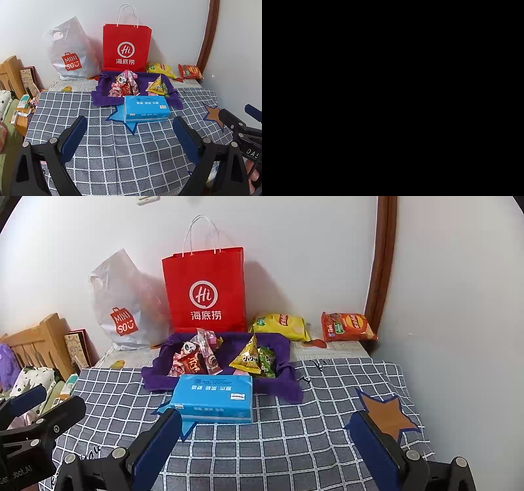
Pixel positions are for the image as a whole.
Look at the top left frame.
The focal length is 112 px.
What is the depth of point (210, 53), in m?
0.634
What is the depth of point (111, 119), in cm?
37.3
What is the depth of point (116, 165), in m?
0.246
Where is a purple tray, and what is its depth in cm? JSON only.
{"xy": [102, 100], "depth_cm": 40.7}
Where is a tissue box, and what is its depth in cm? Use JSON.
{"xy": [146, 109], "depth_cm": 35.9}
